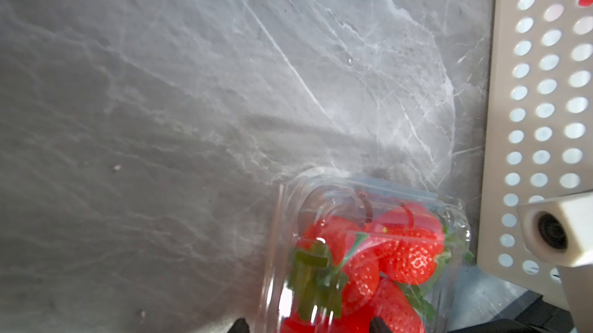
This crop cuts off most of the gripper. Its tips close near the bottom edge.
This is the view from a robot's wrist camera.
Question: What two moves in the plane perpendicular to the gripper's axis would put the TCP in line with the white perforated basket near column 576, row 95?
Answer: 17.0 centimetres right, 7.2 centimetres up.

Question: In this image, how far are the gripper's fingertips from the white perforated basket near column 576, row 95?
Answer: ~21.1 centimetres.

